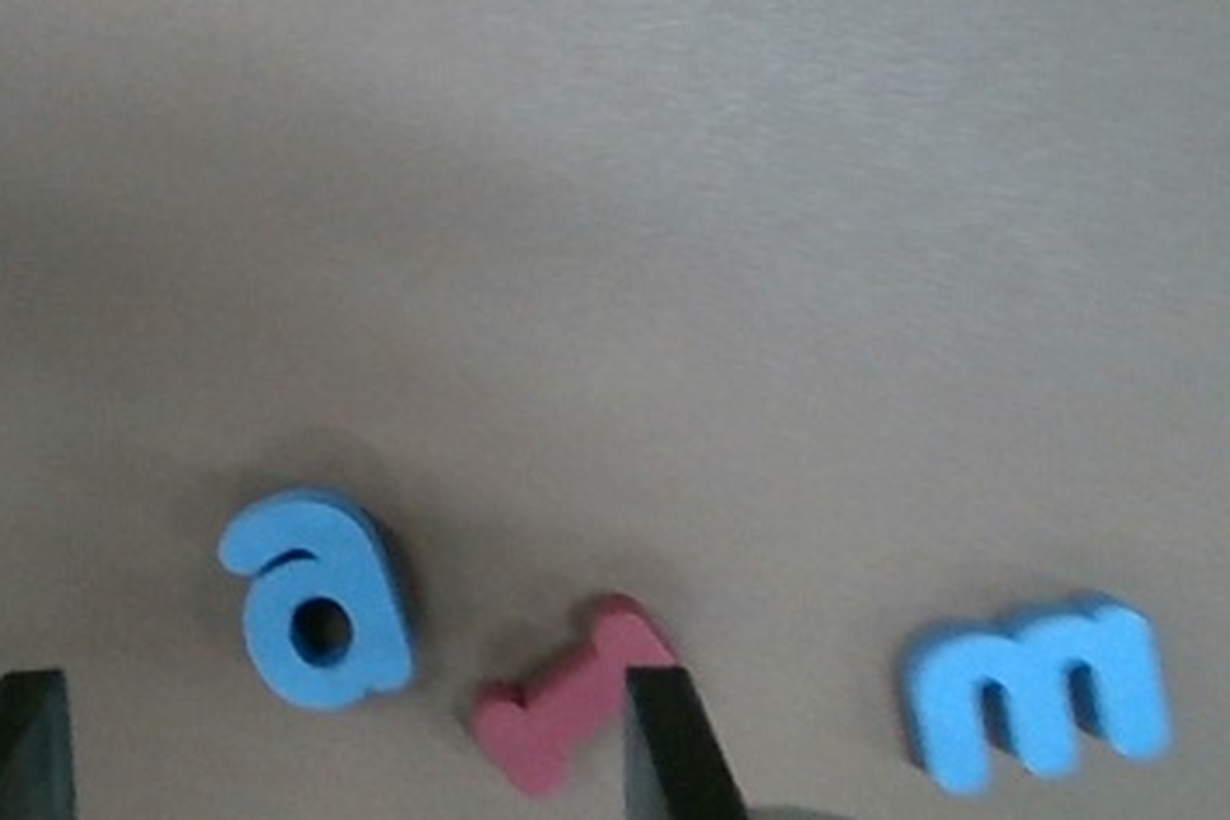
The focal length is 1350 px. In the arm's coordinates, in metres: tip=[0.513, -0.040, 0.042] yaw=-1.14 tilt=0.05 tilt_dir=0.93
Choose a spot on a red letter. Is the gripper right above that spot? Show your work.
Red letter: pixel (557, 693)
Going straight down, the gripper lands at: (367, 604)
Error right in the picture ≈ 0.029 m
Error up in the picture ≈ -0.014 m
Picture right, in the arm's axes = (cos(yaw), sin(yaw)) = (cos(-1.14), sin(-1.14)) = (0.418, -0.909)
Picture up, in the arm's axes = (-sin(yaw), cos(yaw)) = (0.909, 0.418)
Move = error right × picture right + error up × picture up = 0.029 × (0.418, -0.909) + (-0.014) × (0.909, 0.418) = (-0.001, -0.032) m
Goal = tip + move = (0.513, -0.040) + (-0.001, -0.032) = (0.512, -0.072) m
Length of the move = √((-0.001)² + (-0.032)²) = 0.032 m
Lined up (within 0.02 m)? 0.032 ≥ 0.02, so no
